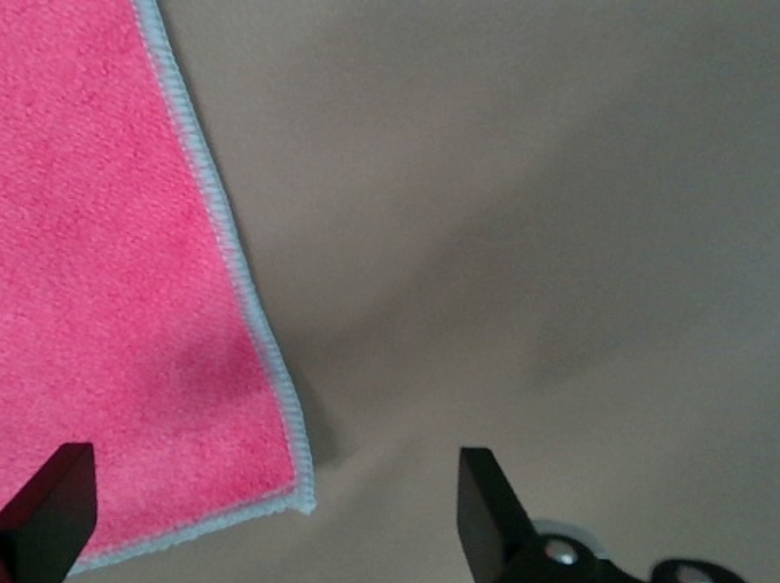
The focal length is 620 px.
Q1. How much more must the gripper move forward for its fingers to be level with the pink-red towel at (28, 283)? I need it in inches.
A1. 0.5 inches

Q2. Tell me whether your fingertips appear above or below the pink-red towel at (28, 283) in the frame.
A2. below

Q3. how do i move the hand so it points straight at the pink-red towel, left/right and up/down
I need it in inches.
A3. 2.8 inches to the left, 1.8 inches up

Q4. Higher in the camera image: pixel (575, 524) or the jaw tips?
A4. the jaw tips

